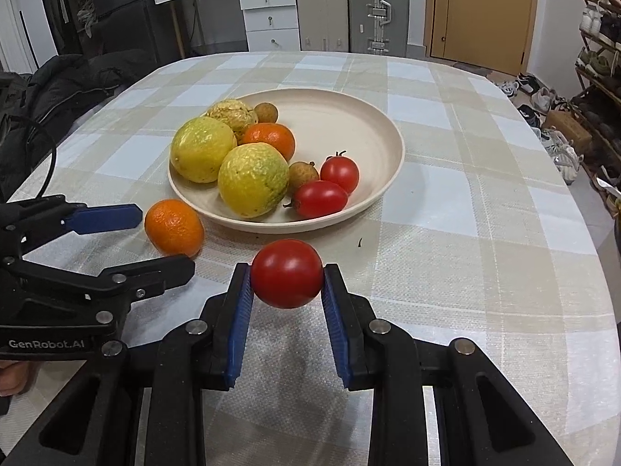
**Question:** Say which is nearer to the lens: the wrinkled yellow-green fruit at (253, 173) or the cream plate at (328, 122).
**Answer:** The wrinkled yellow-green fruit is nearer the lens.

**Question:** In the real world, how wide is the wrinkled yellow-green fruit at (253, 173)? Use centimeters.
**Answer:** I'd estimate 4.9 cm.

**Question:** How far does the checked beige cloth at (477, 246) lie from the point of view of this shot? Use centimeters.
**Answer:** 17.5 cm, roughly.

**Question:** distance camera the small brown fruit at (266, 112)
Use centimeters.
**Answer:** 28.3 cm, roughly.

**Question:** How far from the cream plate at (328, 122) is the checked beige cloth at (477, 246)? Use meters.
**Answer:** Looks like 0.192 m.

